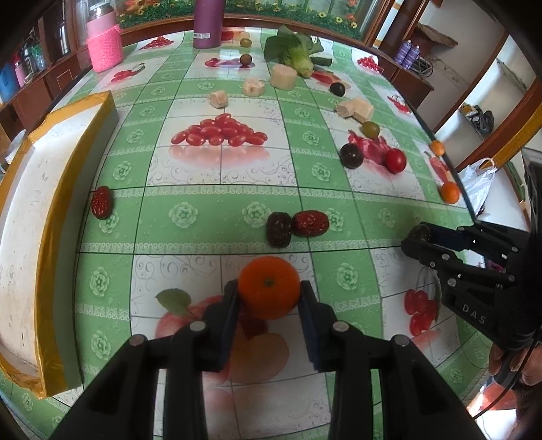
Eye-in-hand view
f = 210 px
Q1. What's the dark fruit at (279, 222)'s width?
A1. 1.8 centimeters.

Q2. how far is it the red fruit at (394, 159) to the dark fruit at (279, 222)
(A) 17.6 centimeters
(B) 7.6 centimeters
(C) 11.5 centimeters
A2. (A) 17.6 centimeters

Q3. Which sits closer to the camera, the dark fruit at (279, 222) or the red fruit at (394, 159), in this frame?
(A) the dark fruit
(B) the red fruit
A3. (A) the dark fruit

